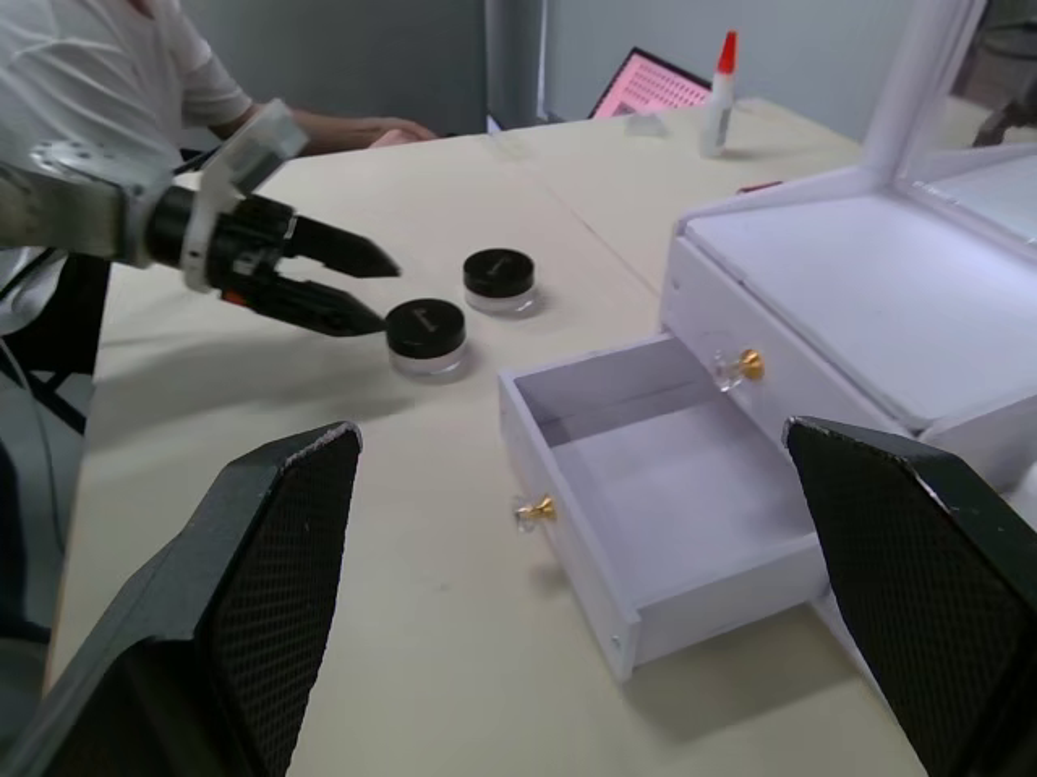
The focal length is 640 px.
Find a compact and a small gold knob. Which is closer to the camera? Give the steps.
Compact: at (423, 327), depth ≈ 42.0 cm
Small gold knob: at (530, 513), depth ≈ 28.8 cm
Compare the depths: 28.8 < 42.0
Closer: small gold knob
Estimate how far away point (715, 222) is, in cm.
31.4
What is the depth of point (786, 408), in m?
0.261
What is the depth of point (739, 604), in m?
0.253
